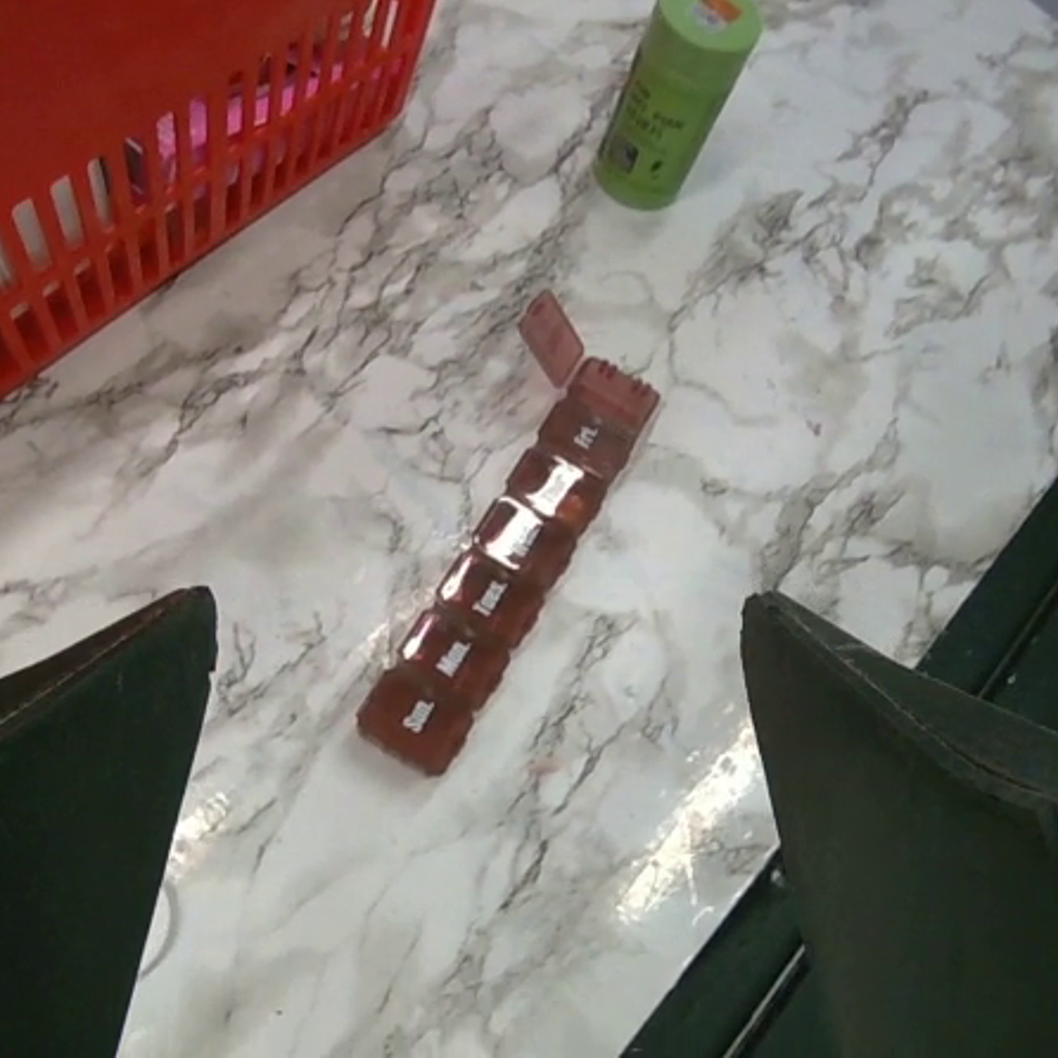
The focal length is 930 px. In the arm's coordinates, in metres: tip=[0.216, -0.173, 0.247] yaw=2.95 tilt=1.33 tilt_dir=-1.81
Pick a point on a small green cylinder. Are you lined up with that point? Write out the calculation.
Small green cylinder: pixel (677, 91)
Spot straight below the gripper: (386, 808)
Error right in the picture ~ 0.111 m
Error up in the picture ~ 0.307 m
Picture right, in the arm's axes = (cos(yaw), sin(yaw)) = (cos(2.95), sin(2.95)) = (-0.982, 0.190)
Picture up, in the arm's axes = (-sin(yaw), cos(yaw)) = (-0.190, -0.982)
Move = error right * picture right + error up * picture up = 0.111 * (-0.982, 0.190) + 0.307 * (-0.190, -0.982) = (-0.167, -0.280) m
New position = tip + move = (0.216, -0.173) + (-0.167, -0.280) = (0.049, -0.453) m
Length of the move = sqrt((-0.167)**2 + (-0.280)**2) = 0.326 m
Lined up (within 0.02 m)? 0.326 >= 0.02, so no
